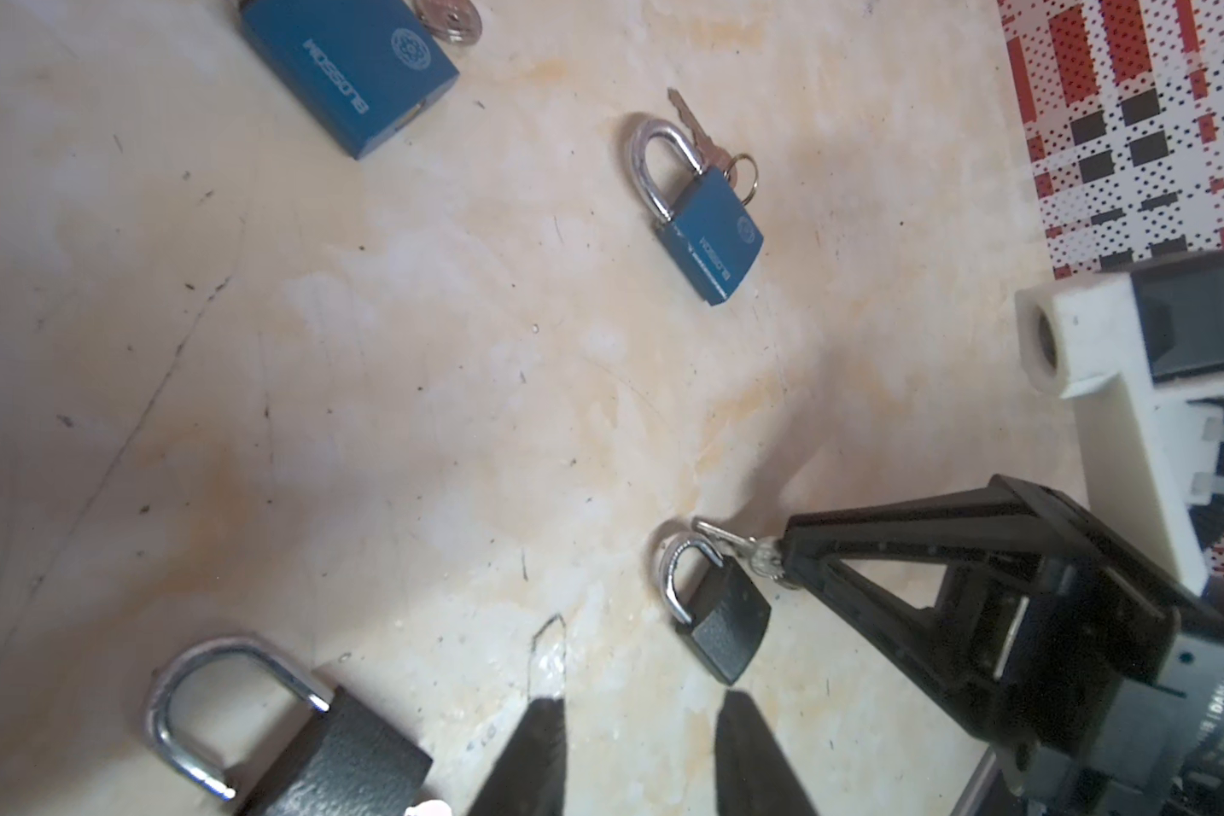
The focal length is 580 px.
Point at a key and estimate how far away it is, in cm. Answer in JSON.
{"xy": [448, 14], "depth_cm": 16.7}
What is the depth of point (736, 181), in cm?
23.9
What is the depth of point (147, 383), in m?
0.122
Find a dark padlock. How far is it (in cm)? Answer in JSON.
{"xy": [726, 614], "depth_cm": 20.0}
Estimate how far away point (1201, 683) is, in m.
0.138
